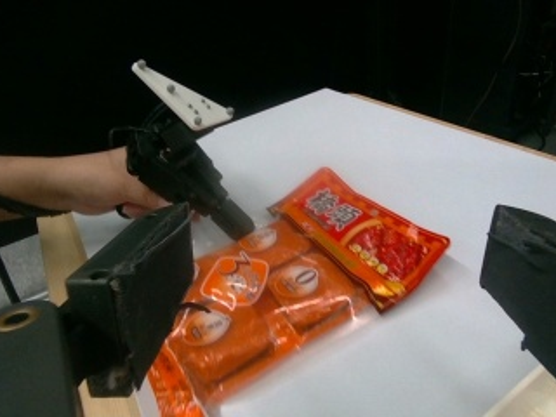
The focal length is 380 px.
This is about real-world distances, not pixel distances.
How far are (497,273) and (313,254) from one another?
255 mm

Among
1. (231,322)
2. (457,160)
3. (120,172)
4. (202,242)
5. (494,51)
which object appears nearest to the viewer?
(231,322)

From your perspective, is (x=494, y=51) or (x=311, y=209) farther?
(x=494, y=51)

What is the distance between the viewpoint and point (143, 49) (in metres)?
1.156

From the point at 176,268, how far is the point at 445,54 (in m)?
1.570

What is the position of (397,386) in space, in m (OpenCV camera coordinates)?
(0.080, 0.119, 0.248)

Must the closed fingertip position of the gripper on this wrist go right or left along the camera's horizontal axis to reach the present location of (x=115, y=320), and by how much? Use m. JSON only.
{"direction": "left", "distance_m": 0.043}

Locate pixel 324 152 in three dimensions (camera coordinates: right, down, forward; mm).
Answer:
(66, -80, 534)

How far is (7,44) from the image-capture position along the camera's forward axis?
3.278ft

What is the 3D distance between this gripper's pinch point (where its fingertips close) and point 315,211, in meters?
0.272

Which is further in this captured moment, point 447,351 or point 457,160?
point 457,160

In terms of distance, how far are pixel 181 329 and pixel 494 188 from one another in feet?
1.153

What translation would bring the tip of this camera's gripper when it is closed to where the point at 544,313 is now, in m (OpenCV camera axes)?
(0.038, 0.015, -0.039)

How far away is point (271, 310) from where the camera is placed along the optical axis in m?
0.298

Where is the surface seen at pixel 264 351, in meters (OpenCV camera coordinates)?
(-0.009, 0.105, 0.278)

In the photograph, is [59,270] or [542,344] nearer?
[542,344]

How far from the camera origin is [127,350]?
69 mm

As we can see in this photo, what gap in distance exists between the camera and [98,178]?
0.370 metres

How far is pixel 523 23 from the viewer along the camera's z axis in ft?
4.178

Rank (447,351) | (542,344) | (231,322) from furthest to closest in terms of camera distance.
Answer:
(231,322) > (447,351) > (542,344)

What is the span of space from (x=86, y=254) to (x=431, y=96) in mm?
1460

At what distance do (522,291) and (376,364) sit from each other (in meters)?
0.207

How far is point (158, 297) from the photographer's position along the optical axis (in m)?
0.079

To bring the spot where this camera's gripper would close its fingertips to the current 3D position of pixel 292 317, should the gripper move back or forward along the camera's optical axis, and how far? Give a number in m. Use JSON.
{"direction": "forward", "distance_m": 0.181}

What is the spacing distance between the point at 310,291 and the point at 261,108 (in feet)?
4.131

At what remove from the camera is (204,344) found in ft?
0.924

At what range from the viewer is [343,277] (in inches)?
12.43
